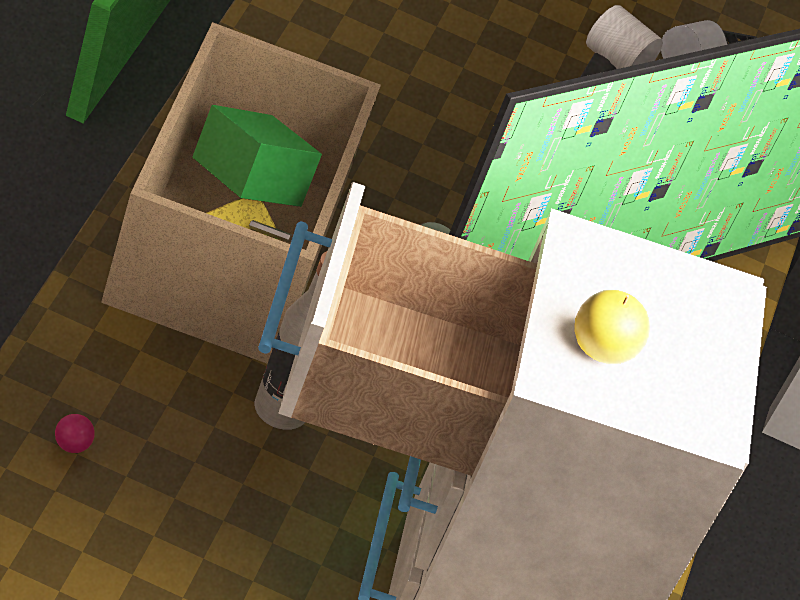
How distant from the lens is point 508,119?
2296 millimetres

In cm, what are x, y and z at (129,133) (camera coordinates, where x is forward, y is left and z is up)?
(399.1, 44.2, 27.2)

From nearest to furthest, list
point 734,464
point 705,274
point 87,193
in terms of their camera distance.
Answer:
point 734,464, point 705,274, point 87,193

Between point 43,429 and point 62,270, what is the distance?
22.4 cm

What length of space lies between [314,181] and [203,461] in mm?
449

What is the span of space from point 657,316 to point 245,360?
603 mm

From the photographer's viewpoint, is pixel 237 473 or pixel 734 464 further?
pixel 237 473

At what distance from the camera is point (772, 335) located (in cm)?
407.8

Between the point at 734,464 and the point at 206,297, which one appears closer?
the point at 734,464

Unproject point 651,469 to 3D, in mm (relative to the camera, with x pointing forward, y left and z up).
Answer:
(2093, -216, -145)

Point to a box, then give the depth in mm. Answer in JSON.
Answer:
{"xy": [256, 156], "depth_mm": 2595}

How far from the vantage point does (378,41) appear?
3040 millimetres

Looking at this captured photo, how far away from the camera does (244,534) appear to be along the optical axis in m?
2.466

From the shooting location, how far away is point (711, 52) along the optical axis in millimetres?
2400

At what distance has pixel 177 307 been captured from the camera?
102.47 inches

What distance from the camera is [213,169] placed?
8.696ft

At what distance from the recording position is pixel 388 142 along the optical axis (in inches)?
114.95

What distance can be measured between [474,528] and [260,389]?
448 millimetres
